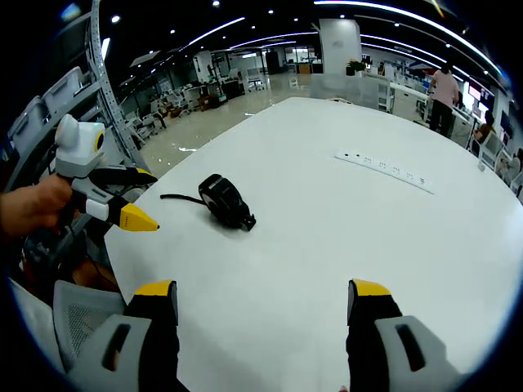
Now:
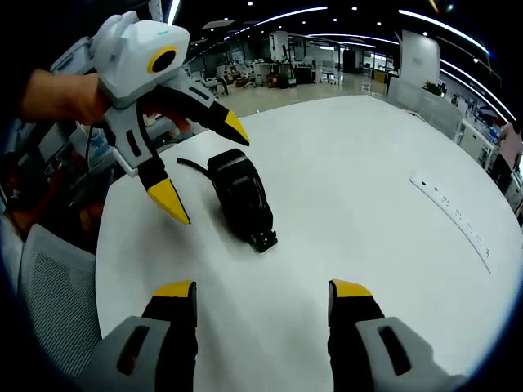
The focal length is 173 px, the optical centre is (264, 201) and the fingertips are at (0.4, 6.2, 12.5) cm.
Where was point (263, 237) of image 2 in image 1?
[247, 221]
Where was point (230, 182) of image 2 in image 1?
[220, 193]
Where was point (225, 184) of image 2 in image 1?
[217, 195]
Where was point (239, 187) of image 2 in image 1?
[226, 194]
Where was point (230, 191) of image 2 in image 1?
[222, 198]
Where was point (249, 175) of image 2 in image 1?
[229, 186]
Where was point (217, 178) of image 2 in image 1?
[211, 194]
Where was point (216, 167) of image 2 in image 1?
[207, 187]
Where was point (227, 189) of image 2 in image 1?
[219, 197]
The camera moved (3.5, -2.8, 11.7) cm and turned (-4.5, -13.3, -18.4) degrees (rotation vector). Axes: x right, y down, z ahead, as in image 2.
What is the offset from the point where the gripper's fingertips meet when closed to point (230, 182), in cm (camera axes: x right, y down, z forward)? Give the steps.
Same point in image 1: (220, 193)
Lens distortion: small
With the camera's turn undone = (220, 193) rotated by (4.5, 13.3, 18.4) degrees = (267, 173)
Disparity in x = 267 - 230 = 37 px
Pixels from centre = 267 - 264 = 3 px
Depth = (focal length * move right - pixels from centre * move ahead) / disparity = (173 * 3.5 - 3 * 11.7) / 37 = (605.5 - 35.1) / 37 = 570.4 / 37 = 15.4 cm
Right of the camera = (x - centre x) * depth / focal length = (230 - 264) * 15.4 / 173 = -3.0 cm
Down from the camera = (y - centre y) * depth / focal length = (182 - 201) * 15.4 / 173 = -1.7 cm
From the fingertips = (right, down, depth) - fingertips = (-3.0, -1.7, 15.4) - (0.4, 6.2, 12.5) = (-3.4, -7.9, 2.9) cm
Would closing now pinch that exact spot? no
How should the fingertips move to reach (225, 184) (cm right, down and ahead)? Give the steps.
Same point in image 1: (217, 195)
Lens distortion: small
With the camera's turn undone = (217, 195) rotated by (4.5, 13.3, 18.4) degrees = (264, 174)
Disparity in x = 264 - 225 = 39 px
Pixels from centre = 264 - 264 = 0 px
Depth = (focal length * move right - pixels from centre * move ahead) / disparity = (173 * 3.5 - 0 * 11.7) / 39 = (605.5 - 0) / 39 = 605.5 / 39 = 15.5 cm
Right of the camera = (x - centre x) * depth / focal length = (225 - 264) * 15.5 / 173 = -3.5 cm
Down from the camera = (y - centre y) * depth / focal length = (184 - 201) * 15.5 / 173 = -1.5 cm
From the fingertips = (right, down, depth) - fingertips = (-3.5, -1.5, 15.5) - (0.4, 6.2, 12.5) = (-3.9, -7.7, 3.0) cm
Would closing now pinch that exact spot? no
